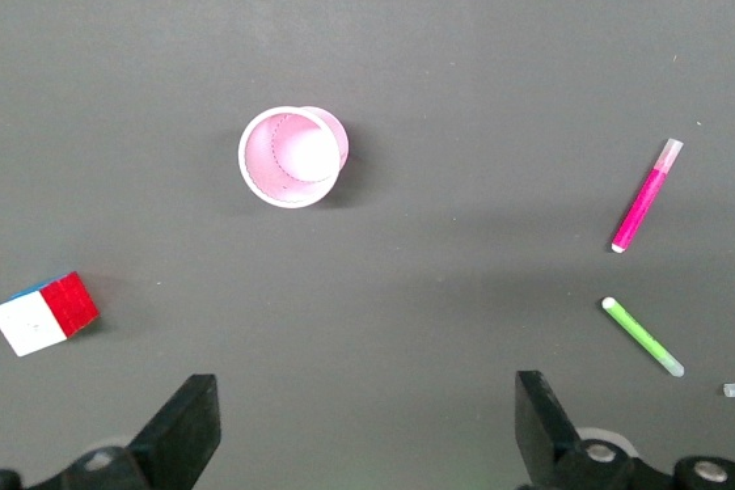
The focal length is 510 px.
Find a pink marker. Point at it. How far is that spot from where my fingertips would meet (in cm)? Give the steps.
Where the fingertips would meet: at (369, 405), depth: about 16.4 cm
Pink marker: at (660, 169), depth: about 53.4 cm
Ahead = object depth - fingertip depth = 53.4 - 16.4 = 37.0 cm
Right of the fingertips: about 28.5 cm
Down from the fingertips: about -10.9 cm
Straight-line distance = sqrt(ahead^2 + right^2 + down^2) = sqrt(37.0^2 + 28.5^2 + (-10.9)^2) = 48.0 cm
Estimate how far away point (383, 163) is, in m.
0.547
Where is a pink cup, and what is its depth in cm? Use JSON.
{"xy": [294, 148], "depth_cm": 54.1}
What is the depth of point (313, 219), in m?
0.563
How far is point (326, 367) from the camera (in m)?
0.607
